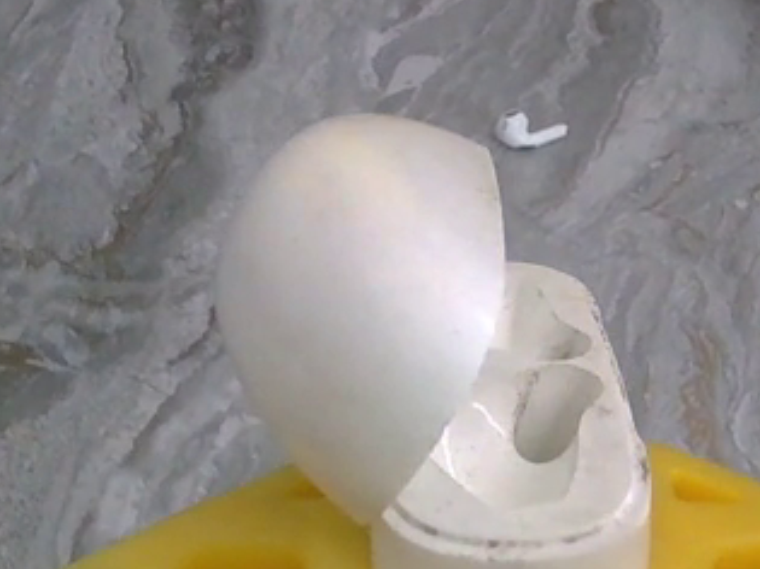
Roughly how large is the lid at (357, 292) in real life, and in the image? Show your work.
Actual size ≈ 2.5 cm
Opposite edges: (289, 454), (428, 125)
Size in the image = √((428 - 289)² + (454 - 125)²) = 357 px
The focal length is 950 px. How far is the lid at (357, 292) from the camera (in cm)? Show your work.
Depth = focal length · actual size / size in the image = 950 · 2.5 / 357 = 6.7 cm
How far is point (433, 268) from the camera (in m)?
0.061
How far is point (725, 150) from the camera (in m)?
0.428
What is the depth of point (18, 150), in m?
0.445
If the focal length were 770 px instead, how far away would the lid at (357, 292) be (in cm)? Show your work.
Depth = focal length · actual size / size in the image = 770 · 2.5 / 357 = 5.4 cm
